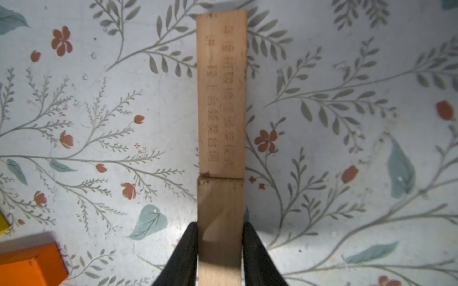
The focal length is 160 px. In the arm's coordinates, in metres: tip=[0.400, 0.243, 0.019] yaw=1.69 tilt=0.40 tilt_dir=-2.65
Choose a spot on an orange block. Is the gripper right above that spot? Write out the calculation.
Orange block: at (34, 266)
Where the gripper would land: (222, 231)
Gap right in the image: about -0.136 m
Gap up in the image: about -0.038 m
Image right, in the arm's axes = (cos(yaw), sin(yaw)) = (cos(1.69), sin(1.69)) = (-0.119, 0.993)
Image up, in the arm's axes = (-sin(yaw), cos(yaw)) = (-0.993, -0.119)
Move = gap right * image right + gap up * image up = -0.136 * (-0.119, 0.993) + (-0.038) * (-0.993, -0.119) = (0.054, -0.131) m
Target = tip + move = (0.400, 0.243) + (0.054, -0.131) = (0.454, 0.112) m
Distance to move = sqrt(0.054^2 + (-0.131)^2) = 0.142 m
Lined up (within 0.02 m)? 0.142 >= 0.02, so no
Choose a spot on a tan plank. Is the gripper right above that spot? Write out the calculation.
Tan plank: at (221, 27)
Where the gripper would land: (222, 231)
Gap right in the image: about 0.000 m
Gap up in the image: about 0.101 m
Image right, in the arm's axes = (cos(yaw), sin(yaw)) = (cos(1.69), sin(1.69)) = (-0.119, 0.993)
Image up, in the arm's axes = (-sin(yaw), cos(yaw)) = (-0.993, -0.119)
Move = gap right * image right + gap up * image up = 0.000 * (-0.119, 0.993) + 0.101 * (-0.993, -0.119) = (-0.100, -0.012) m
Target = tip + move = (0.400, 0.243) + (-0.100, -0.012) = (0.300, 0.231) m
Distance to move = sqrt((-0.100)^2 + (-0.012)^2) = 0.101 m
Lined up (within 0.02 m)? 0.101 >= 0.02, so no
